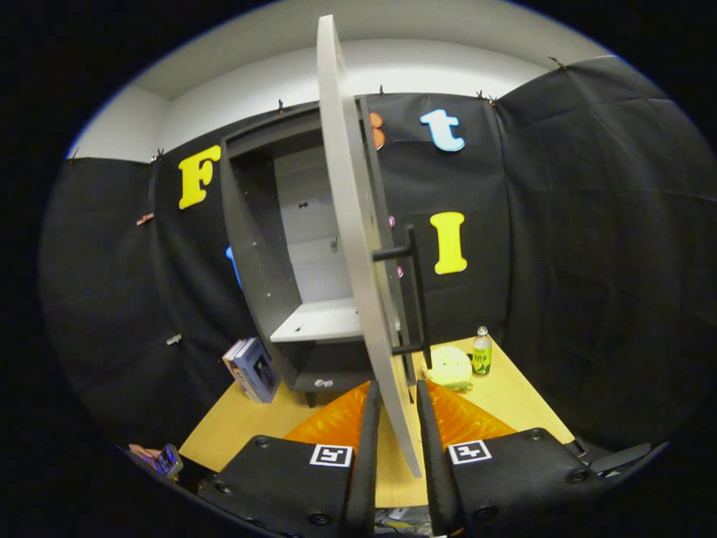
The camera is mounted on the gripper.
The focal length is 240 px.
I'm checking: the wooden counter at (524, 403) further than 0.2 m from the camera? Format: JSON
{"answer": true}

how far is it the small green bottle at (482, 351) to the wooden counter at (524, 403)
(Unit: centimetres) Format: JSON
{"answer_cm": 22.4}

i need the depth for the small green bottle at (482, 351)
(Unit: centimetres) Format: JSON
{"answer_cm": 59.6}

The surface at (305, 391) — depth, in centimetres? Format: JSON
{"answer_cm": 60.7}

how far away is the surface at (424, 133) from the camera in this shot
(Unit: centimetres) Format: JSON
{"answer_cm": 88.9}

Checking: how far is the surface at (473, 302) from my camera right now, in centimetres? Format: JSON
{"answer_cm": 104.7}

